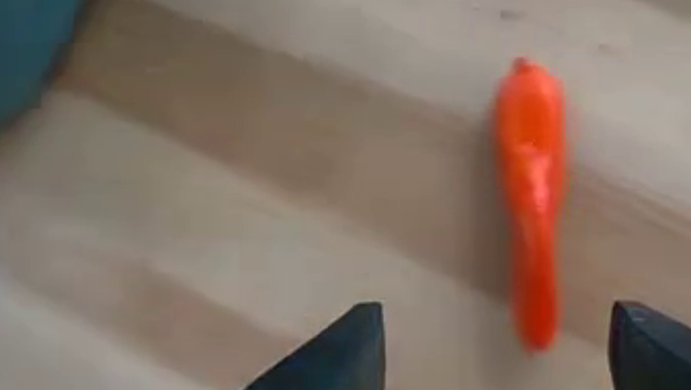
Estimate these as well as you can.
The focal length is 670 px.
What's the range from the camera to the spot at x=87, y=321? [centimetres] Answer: 15.6 cm
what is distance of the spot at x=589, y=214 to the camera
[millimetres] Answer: 137 mm
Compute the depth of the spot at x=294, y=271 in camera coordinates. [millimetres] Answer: 148 mm
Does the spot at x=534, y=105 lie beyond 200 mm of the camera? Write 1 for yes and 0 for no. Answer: 0
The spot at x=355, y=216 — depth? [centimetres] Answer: 14.7 cm
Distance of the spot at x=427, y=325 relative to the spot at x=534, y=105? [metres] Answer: 0.051 m
